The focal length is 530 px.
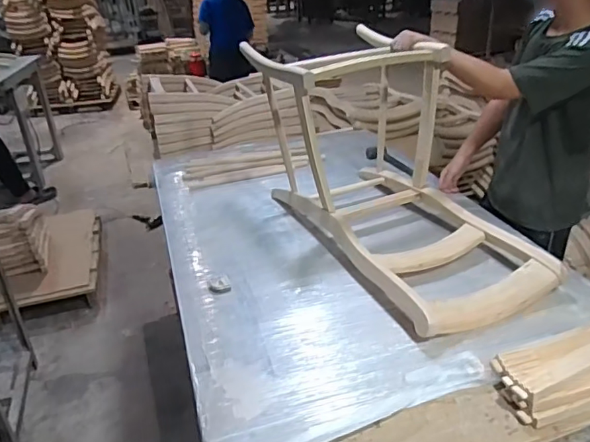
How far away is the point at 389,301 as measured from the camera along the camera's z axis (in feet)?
4.19

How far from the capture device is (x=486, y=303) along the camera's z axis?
1.20m

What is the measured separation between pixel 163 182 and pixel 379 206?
897 mm

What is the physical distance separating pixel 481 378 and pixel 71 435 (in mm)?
1652

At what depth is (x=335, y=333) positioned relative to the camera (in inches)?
47.64

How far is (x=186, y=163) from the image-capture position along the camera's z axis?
7.345 ft

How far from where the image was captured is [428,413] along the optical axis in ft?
3.23

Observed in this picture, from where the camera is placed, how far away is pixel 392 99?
284.2 centimetres

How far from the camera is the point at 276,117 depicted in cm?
161.3

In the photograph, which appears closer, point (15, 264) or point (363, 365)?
point (363, 365)

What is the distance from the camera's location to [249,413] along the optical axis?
101.2cm

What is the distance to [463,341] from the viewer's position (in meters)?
1.15

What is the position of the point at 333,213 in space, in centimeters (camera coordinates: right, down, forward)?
(10.9, -2.3, 151.1)

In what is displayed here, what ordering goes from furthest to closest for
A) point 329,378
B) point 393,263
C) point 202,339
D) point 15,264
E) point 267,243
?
point 15,264 > point 267,243 > point 393,263 > point 202,339 > point 329,378

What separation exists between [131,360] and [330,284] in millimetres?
1413

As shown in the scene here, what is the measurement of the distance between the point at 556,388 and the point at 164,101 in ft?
6.33

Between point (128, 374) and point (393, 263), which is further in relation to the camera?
point (128, 374)

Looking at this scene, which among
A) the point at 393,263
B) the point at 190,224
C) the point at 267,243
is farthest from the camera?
the point at 190,224

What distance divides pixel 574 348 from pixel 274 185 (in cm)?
114.0

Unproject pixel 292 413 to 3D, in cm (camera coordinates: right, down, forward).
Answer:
(-0.4, 36.9, 100.6)

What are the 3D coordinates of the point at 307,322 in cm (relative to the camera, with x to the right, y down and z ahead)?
(2.9, 24.2, 125.7)

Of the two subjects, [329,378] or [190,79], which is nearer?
[329,378]

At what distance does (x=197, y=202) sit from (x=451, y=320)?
3.465 ft
